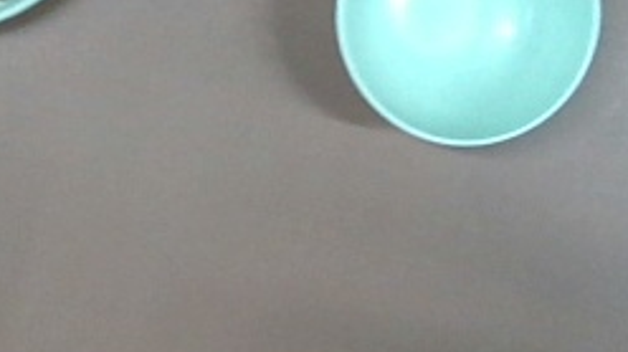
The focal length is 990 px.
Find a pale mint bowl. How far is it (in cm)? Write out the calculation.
Location: (467, 13)
Endpoints: (335, 13), (601, 13)
Apparent size = 601 − 335 = 266 px
Real size ≈ 13.7 cm
Depth = focal length × real size / apparent size = 990 × 13.7 / 266 = 51.0 cm
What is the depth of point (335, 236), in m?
0.57
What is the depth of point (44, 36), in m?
0.56
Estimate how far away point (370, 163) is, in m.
0.56
